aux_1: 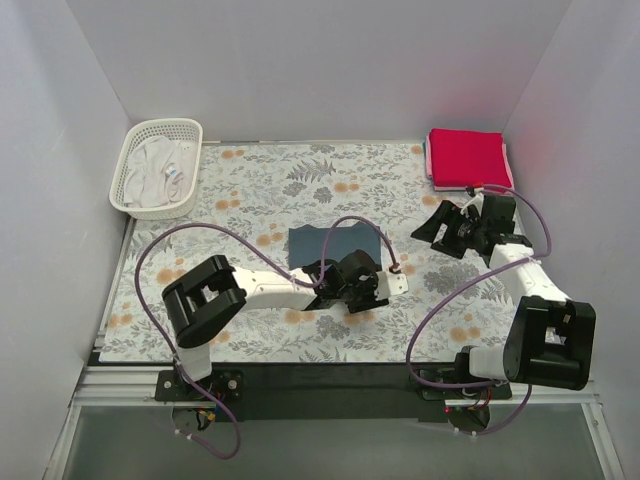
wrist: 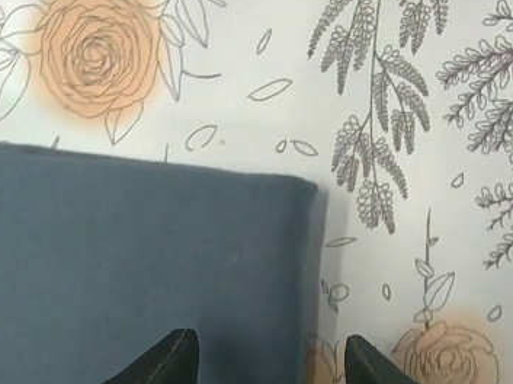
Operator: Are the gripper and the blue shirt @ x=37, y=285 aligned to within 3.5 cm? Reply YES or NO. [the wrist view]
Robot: NO
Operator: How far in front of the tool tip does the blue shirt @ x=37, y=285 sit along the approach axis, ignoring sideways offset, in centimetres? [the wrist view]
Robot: 2.8 cm
